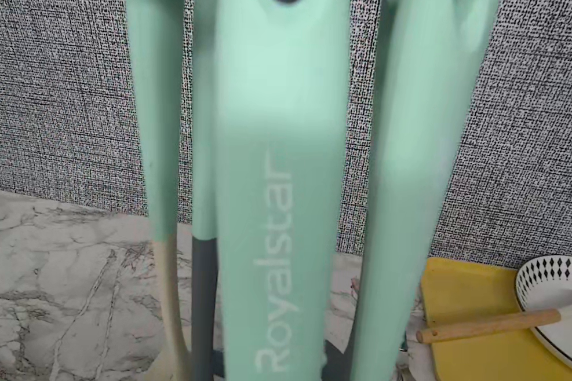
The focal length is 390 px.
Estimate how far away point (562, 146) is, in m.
0.485
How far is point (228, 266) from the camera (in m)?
0.068
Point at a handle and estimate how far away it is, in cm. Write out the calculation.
Location: (527, 319)
Opposite edges: (417, 336), (560, 314)
Apparent size = √((560 - 417)² + (336 - 314)²) = 145 px
True size ≈ 17.1 cm
Depth = focal length × true size / apparent size = 390 × 17.1 / 145 = 46.0 cm
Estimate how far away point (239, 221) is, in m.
0.064
